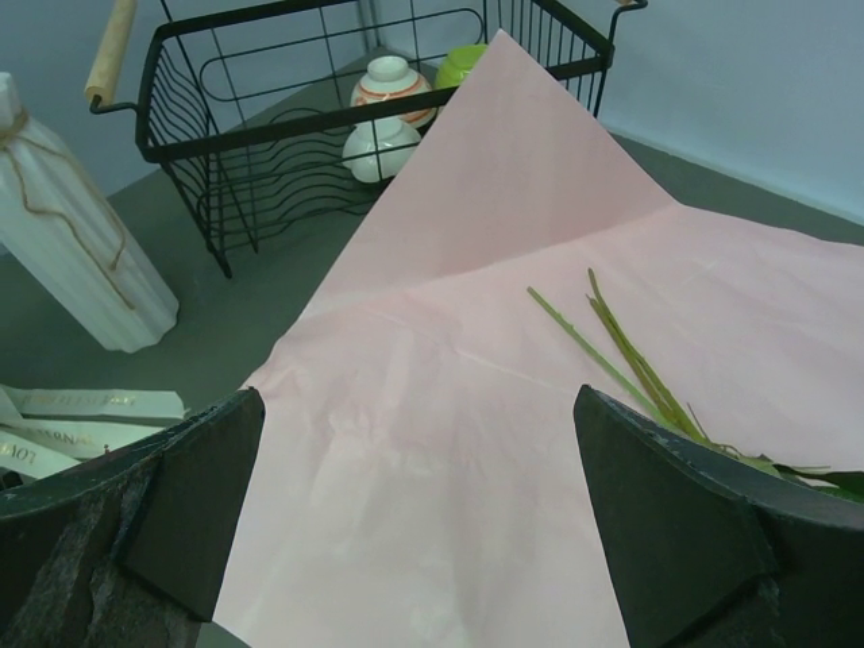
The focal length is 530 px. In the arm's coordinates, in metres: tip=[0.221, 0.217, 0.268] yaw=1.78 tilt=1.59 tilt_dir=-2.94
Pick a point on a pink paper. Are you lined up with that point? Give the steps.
Pink paper: pixel (419, 513)
Spot straight below the gripper: (458, 615)
Offset right in the picture: about -0.026 m
Offset up in the picture: about 0.067 m
Picture right, in the arm's axes = (cos(yaw), sin(yaw)) = (cos(1.78), sin(1.78)) = (-0.208, 0.978)
Picture up, in the arm's axes = (-sin(yaw), cos(yaw)) = (-0.978, -0.208)
Move = offset right * picture right + offset up * picture up = -0.026 * (-0.208, 0.978) + 0.067 * (-0.978, -0.208) = (-0.060, -0.039) m
Goal = tip + move = (0.221, 0.217) + (-0.060, -0.039) = (0.161, 0.178) m
Distance to move = sqrt((-0.060)^2 + (-0.039)^2) = 0.072 m
Lined up (within 0.02 m)? 0.072 >= 0.02, so no
